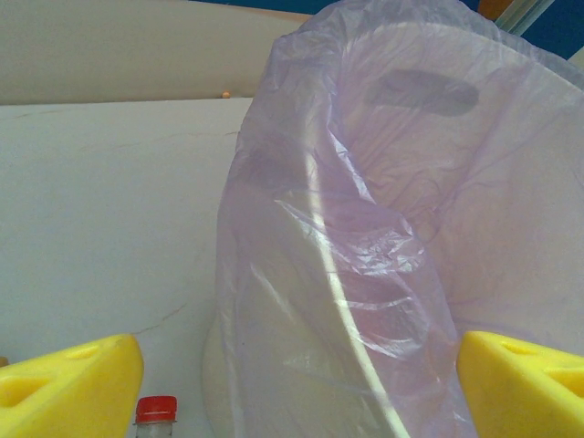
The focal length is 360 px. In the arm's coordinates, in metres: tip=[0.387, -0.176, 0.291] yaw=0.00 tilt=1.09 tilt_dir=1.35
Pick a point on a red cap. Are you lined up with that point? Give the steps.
Red cap: at (155, 409)
Spot straight below the gripper: (179, 428)
Offset right in the image ≈ -0.024 m
Offset up in the image ≈ 0.010 m
Image right, in the arm's axes = (cos(yaw), sin(yaw)) = (cos(0.00), sin(0.00)) = (1.000, 0.000)
Image up, in the arm's axes = (-sin(yaw), cos(yaw)) = (0.000, 1.000)
Move = offset right · image right + offset up · image up = -0.024 · (1.000, 0.000) + 0.010 · (0.000, 1.000) = (-0.024, 0.010) m
Goal = tip + move = (0.387, -0.176) + (-0.024, 0.010) = (0.363, -0.166) m
Length of the move = √((-0.024)² + 0.010²) = 0.026 m
Lined up (within 0.02 m)? 0.026 ≥ 0.02, so no
